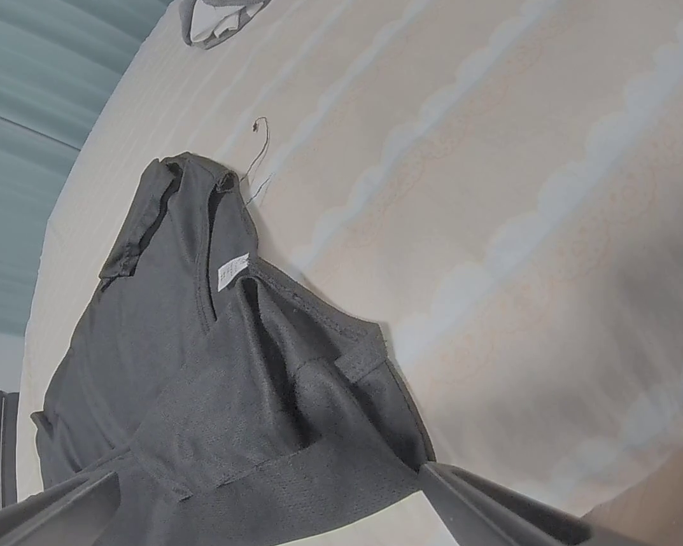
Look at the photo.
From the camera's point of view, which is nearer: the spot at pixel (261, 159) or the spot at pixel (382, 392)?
the spot at pixel (382, 392)
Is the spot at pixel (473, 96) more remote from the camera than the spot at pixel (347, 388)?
yes
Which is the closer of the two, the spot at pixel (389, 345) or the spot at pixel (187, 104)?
the spot at pixel (389, 345)
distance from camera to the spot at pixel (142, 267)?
29.8 centimetres
